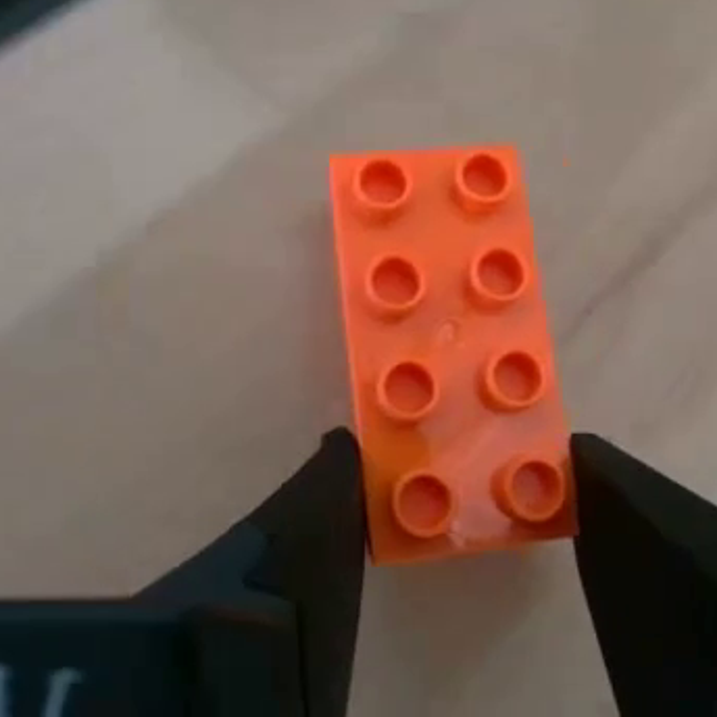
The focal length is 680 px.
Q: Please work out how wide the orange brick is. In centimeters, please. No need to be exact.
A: Around 3 cm across.
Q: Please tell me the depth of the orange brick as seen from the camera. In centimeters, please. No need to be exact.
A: I'd estimate 10 cm.
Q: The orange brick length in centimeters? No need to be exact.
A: 6 cm, roughly.
